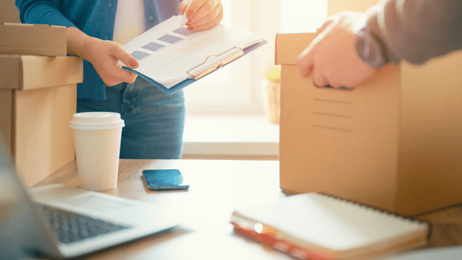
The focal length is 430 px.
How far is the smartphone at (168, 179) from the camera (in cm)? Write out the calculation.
Opposite edges: (147, 186), (188, 185)
Actual size parallel to the image plane ≈ 7.4 cm
Size in the image = √((188 − 147)² + (186 − 185)²) = 41 px
Distance from the camera = focal length × actual size ÷ size in the image = 430 × 7.4 ÷ 41 = 77.6 cm
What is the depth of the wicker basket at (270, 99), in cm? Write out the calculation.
Opposite edges: (271, 81), (271, 122)
Actual size parallel to the image plane ≈ 18.6 cm
Size in the image = 122 − 81 = 41 px
Distance from the camera = focal length × actual size ÷ size in the image = 430 × 18.6 ÷ 41 = 195.1 cm
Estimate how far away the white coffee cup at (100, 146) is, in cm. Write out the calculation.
Opposite edges: (97, 111), (97, 190)
Actual size parallel to the image plane ≈ 13.0 cm
Size in the image = 190 − 111 = 79 px
Distance from the camera = focal length × actual size ÷ size in the image = 430 × 13.0 ÷ 79 = 70.8 cm
